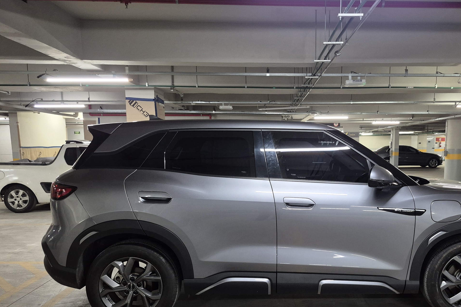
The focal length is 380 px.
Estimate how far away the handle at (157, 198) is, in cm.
284.4
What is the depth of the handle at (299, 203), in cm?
288.7
